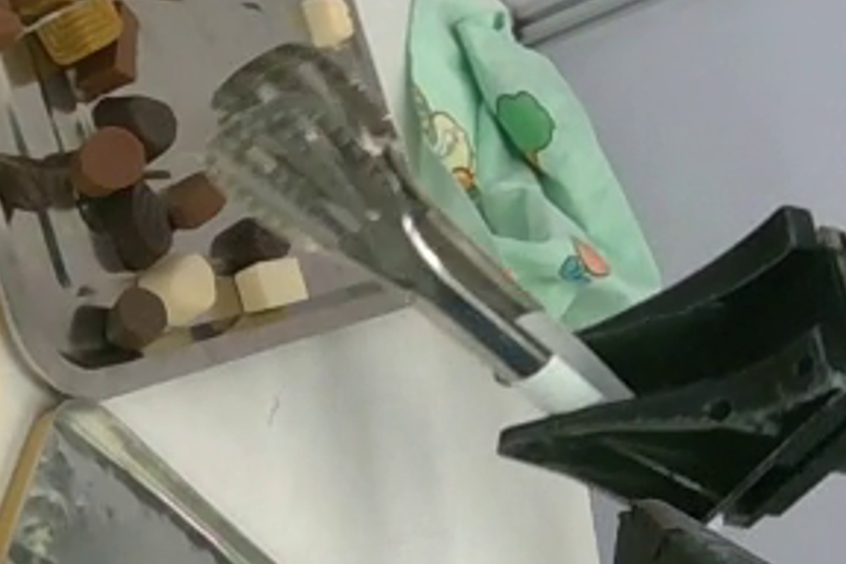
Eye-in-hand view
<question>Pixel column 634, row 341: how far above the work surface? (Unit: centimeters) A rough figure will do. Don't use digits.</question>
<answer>eighteen centimetres</answer>
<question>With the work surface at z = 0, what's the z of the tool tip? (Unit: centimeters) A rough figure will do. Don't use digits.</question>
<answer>twenty-three centimetres</answer>
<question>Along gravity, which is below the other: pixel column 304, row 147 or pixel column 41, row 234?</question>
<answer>pixel column 41, row 234</answer>
